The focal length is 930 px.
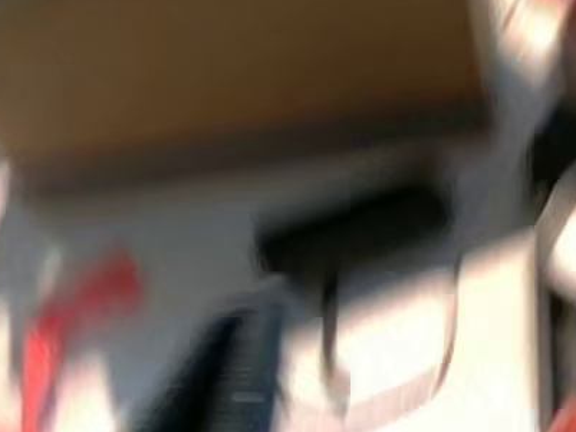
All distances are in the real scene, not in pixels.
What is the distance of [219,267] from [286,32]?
12.6cm

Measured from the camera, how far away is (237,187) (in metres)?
0.546

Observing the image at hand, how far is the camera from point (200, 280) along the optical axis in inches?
19.43

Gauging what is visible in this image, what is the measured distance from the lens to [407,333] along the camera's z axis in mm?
427

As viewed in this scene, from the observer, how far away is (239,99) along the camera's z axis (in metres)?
0.523

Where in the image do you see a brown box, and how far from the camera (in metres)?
(214, 13), 0.487 metres

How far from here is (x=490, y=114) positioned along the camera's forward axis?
0.530 meters

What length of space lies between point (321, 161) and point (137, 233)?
0.110 metres

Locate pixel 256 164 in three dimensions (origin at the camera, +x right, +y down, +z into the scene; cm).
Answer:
(-1.6, -2.9, 55.1)

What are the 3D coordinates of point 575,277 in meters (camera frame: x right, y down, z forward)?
(0.134, 0.028, 0.415)

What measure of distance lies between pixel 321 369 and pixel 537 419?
10.5 centimetres

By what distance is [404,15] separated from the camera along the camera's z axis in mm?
486

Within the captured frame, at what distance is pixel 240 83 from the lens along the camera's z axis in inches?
20.36

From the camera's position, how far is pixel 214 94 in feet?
1.712
